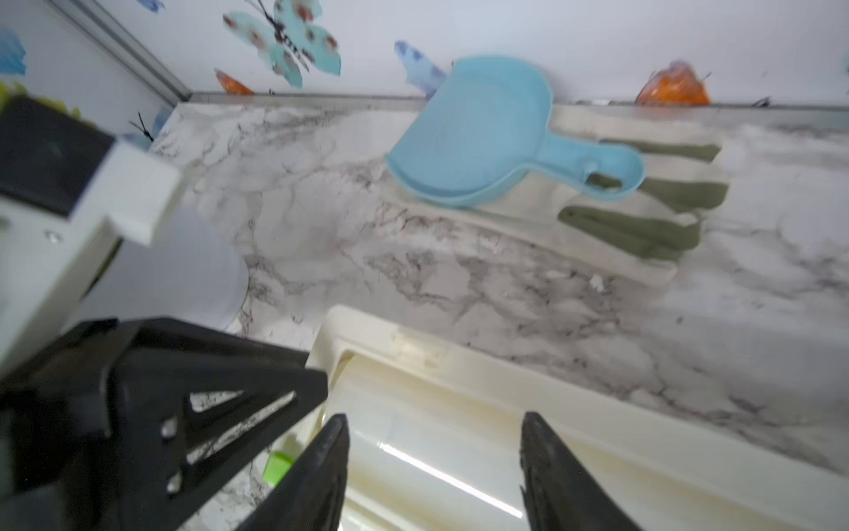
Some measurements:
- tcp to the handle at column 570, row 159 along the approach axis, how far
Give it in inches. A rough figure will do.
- About 6 inches
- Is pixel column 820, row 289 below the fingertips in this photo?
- No
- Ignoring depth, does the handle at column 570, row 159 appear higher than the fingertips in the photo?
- Yes
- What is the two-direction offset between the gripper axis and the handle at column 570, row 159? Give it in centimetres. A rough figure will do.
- Right 10 centimetres and up 5 centimetres
